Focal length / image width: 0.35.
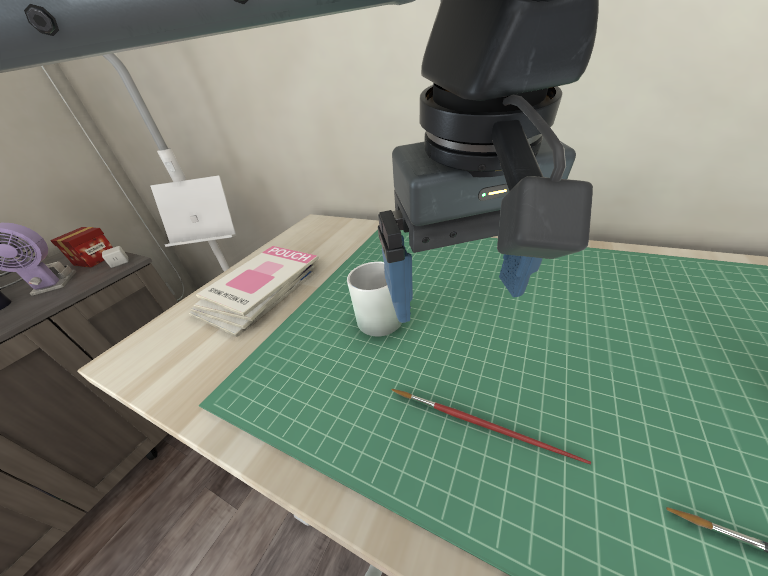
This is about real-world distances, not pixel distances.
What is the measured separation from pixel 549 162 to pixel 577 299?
16.41 inches

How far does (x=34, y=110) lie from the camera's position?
109.6 centimetres

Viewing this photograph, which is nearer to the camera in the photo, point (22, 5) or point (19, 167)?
point (22, 5)

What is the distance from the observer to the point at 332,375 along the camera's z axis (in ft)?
1.416

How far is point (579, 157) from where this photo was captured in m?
0.591

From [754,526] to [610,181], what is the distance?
553mm

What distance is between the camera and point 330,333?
502mm

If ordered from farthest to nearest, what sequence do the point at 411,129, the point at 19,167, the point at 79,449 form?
1. the point at 19,167
2. the point at 79,449
3. the point at 411,129

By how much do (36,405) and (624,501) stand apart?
1390 mm

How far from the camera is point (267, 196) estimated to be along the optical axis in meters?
1.046

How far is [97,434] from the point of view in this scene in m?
1.021

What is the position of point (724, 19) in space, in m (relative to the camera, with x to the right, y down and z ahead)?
(0.487, -0.384, 0.424)

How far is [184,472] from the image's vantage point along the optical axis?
117.7cm

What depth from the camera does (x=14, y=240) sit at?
0.849 m

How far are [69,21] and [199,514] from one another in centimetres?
142.9

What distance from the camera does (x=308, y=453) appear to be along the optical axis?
346mm

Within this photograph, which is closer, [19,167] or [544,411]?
[544,411]

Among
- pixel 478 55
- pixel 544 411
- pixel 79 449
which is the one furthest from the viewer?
pixel 79 449

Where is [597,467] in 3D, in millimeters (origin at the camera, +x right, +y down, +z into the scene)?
(216, 182, 300)

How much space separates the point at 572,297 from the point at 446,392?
0.289m

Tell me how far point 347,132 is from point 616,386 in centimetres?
77.0

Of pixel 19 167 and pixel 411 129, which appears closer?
pixel 411 129

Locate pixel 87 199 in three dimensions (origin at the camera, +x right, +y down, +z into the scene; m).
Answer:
(-1.266, -0.378, 1.267)
